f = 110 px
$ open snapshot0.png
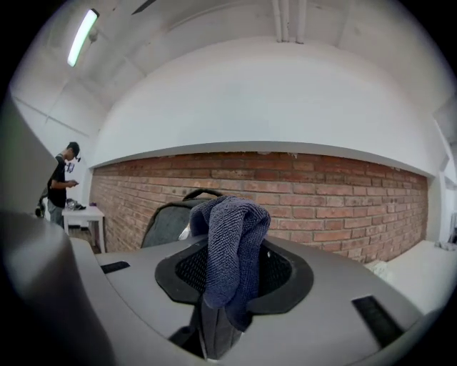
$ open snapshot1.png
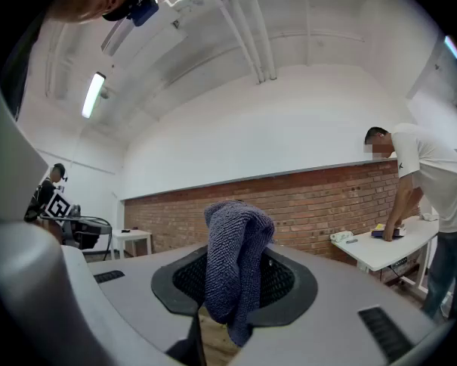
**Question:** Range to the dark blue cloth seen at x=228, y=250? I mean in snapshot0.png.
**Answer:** About 6.8 centimetres from the camera.

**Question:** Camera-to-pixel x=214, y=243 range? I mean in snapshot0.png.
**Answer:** Looks like 7.2 centimetres.

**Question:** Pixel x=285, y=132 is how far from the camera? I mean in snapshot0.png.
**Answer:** Approximately 37.6 centimetres.

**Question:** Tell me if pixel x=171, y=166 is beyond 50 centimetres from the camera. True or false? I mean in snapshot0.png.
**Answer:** True.

